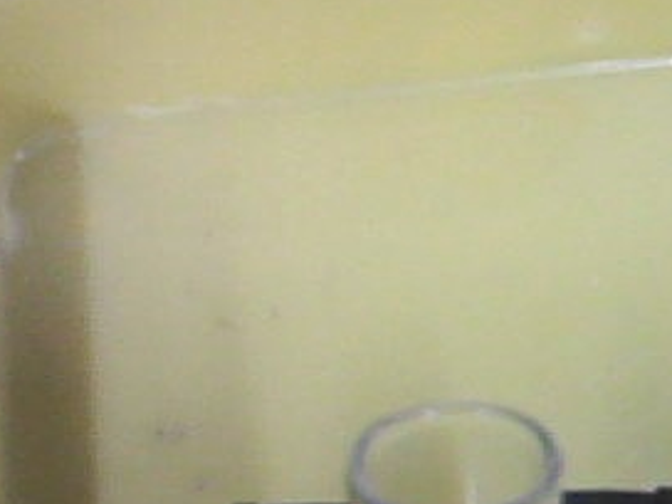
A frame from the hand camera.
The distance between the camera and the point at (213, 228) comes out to 205 millimetres.
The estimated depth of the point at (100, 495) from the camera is 195 millimetres.
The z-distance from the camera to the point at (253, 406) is 197 millimetres.
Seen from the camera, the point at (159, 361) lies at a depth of 200 millimetres.
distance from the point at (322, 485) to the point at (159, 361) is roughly 33 millimetres
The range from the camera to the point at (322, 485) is 192 millimetres.
